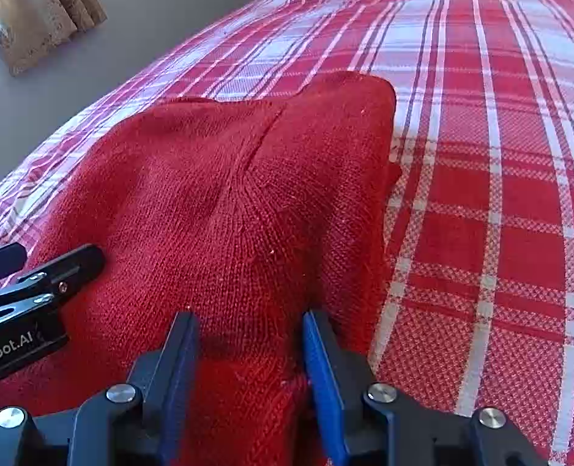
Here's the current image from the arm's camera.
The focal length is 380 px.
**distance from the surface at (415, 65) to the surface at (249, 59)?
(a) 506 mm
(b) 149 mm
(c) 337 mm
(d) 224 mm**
d

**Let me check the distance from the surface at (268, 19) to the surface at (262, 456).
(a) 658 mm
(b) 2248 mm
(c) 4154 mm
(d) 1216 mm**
a

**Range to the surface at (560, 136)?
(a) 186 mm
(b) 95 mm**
a

